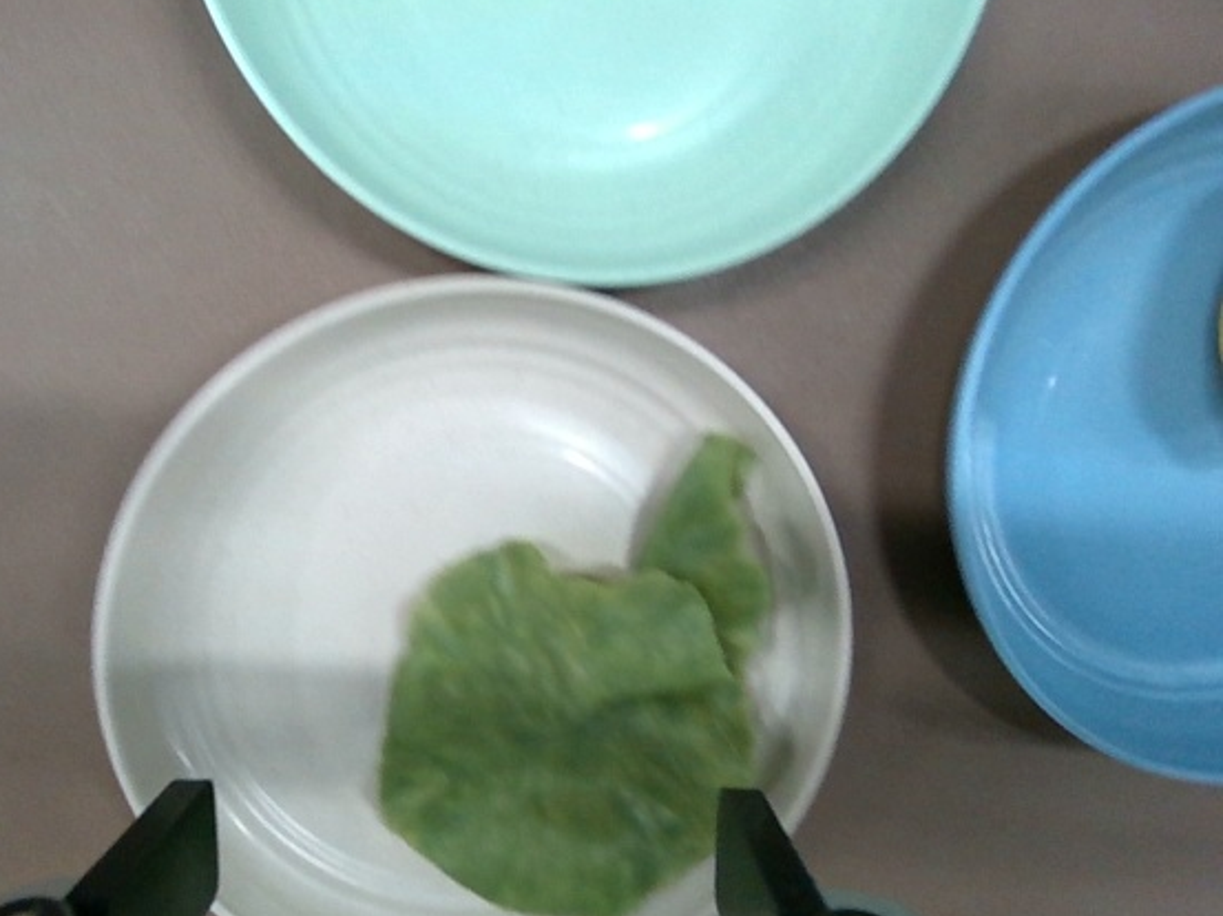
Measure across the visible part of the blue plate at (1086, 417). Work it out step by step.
True size: about 15.2 cm
Edges: (1085, 171), (1085, 740)
Size in pixels = 740 - 171 = 569 px
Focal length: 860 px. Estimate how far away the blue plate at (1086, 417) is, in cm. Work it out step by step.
Distance from the camera = focal length * true size / size in pixels = 860 * 15.2 / 569 = 23.0 cm
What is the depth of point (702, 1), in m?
0.218
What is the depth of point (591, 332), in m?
0.220
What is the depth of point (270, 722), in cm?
24.0
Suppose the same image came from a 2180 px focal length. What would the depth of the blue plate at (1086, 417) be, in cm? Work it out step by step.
Distance from the camera = focal length * true size / size in pixels = 2180 * 15.2 / 569 = 58.2 cm
